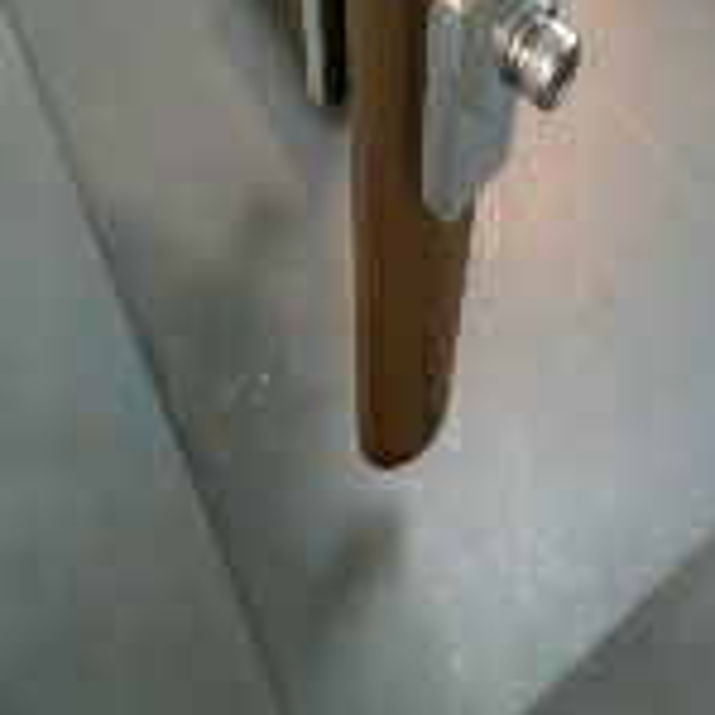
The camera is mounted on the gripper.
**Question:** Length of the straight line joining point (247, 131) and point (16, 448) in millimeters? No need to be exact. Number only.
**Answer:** 168

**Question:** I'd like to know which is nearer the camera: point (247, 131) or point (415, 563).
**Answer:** point (415, 563)

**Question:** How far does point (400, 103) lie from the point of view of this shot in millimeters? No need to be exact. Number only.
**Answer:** 140

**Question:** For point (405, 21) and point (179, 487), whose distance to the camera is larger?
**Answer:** point (179, 487)

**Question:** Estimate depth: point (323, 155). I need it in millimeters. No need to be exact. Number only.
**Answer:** 354

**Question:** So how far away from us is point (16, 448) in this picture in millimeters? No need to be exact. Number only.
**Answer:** 236

